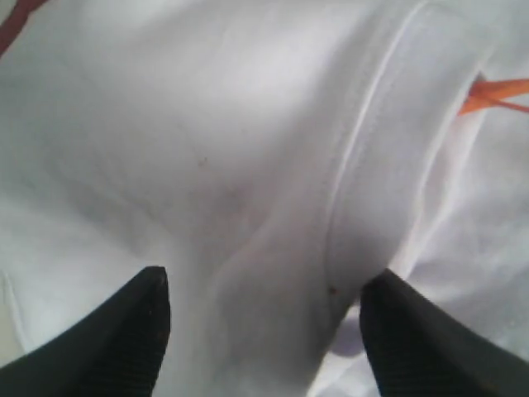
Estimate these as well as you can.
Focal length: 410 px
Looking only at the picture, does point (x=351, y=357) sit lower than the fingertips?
yes
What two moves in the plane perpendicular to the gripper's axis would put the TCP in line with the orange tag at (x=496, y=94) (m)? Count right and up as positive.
(0.066, 0.055)
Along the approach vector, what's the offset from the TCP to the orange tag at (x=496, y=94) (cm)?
1.8
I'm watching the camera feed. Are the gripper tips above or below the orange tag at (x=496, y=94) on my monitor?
below
